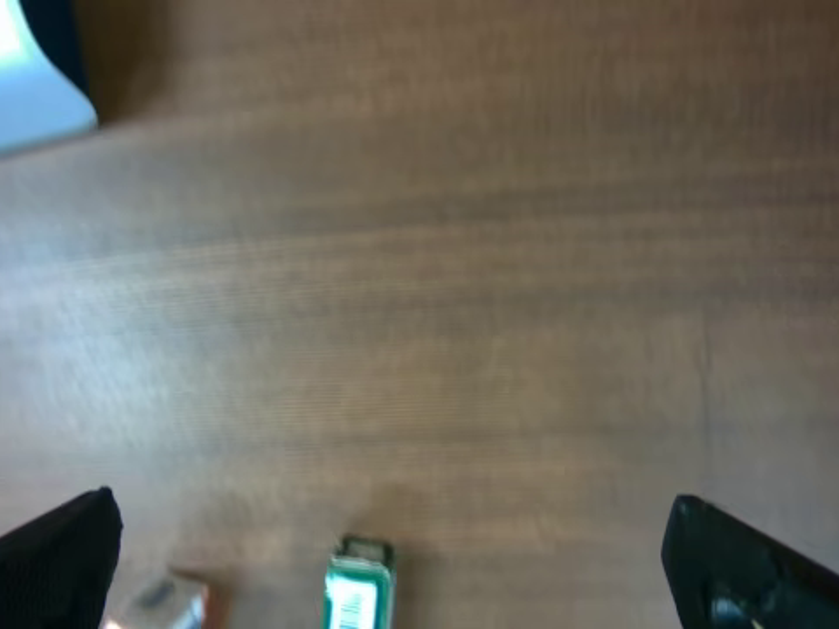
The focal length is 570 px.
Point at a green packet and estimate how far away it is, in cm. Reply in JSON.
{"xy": [359, 566], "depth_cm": 23.1}
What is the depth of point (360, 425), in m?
0.262
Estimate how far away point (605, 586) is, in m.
0.249
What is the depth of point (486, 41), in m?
0.265
